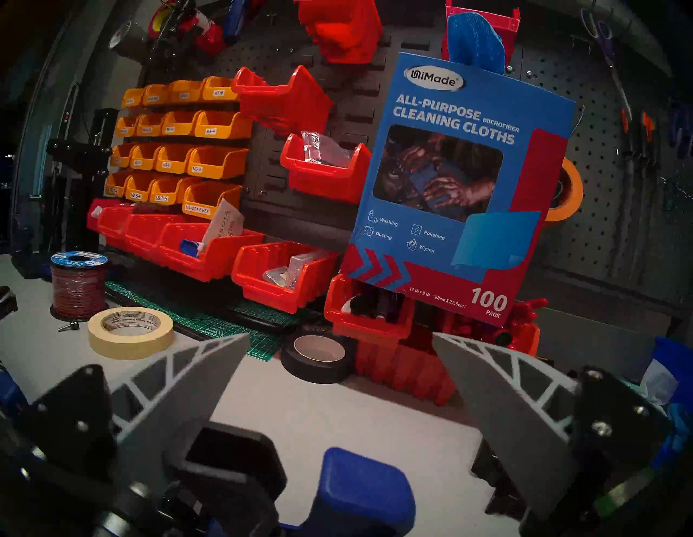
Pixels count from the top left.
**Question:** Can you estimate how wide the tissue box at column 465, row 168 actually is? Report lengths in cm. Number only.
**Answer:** 17.6

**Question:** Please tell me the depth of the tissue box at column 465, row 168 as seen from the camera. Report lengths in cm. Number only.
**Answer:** 23.7

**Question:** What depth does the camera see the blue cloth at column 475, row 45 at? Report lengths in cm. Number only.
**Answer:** 22.7

